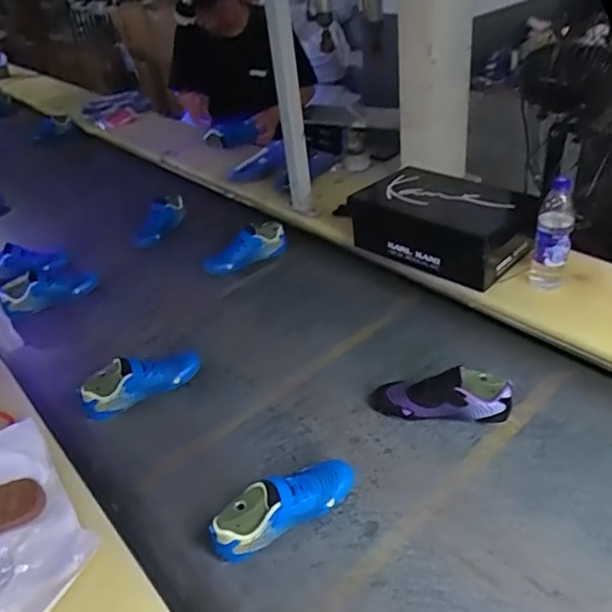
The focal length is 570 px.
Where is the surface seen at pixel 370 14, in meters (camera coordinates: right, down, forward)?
(0.214, -0.975, 1.907)

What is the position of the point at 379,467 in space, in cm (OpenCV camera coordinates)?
(11.6, 25.5, 90.1)

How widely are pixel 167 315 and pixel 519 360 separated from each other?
0.746 metres

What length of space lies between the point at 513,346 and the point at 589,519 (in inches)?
14.51

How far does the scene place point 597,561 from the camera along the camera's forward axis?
29.57 inches

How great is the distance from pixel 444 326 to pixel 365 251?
288mm

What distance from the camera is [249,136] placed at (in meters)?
2.176

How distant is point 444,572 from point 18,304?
1079mm

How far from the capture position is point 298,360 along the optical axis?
3.732 feet

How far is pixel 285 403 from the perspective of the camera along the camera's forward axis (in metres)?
1.012

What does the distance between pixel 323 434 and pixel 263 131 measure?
152.0 cm

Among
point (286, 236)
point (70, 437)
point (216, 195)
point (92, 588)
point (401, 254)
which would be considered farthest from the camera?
point (216, 195)

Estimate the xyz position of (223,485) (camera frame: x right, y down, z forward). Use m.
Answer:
(-0.129, 0.282, 0.900)

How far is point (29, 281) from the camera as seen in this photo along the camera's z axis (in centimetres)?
131.9

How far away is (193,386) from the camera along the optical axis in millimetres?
1075

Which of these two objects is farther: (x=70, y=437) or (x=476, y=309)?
(x=476, y=309)

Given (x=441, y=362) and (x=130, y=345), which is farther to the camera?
(x=130, y=345)

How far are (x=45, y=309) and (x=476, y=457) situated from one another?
39.85 inches

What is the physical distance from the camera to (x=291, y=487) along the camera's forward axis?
2.647 feet

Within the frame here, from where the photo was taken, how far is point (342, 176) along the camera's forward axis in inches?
72.69

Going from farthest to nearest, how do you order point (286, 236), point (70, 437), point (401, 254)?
1. point (286, 236)
2. point (401, 254)
3. point (70, 437)

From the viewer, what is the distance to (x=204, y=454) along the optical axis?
94.0 cm

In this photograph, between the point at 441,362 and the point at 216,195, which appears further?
the point at 216,195
